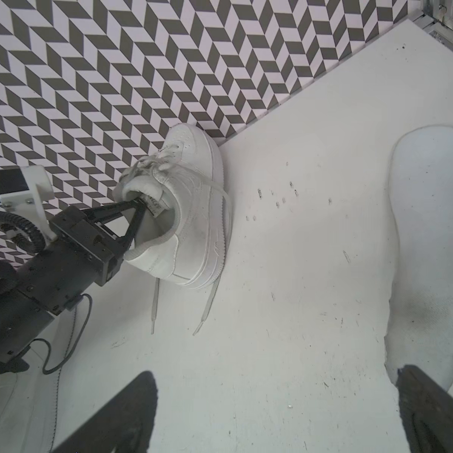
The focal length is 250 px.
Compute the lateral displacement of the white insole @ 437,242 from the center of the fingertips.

right by 16.8 cm

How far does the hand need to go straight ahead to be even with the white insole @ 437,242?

roughly 15.6 cm

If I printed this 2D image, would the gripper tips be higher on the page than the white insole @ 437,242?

no

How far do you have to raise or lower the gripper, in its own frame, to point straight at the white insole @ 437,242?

down by 2.7 cm

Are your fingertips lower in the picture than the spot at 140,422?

no

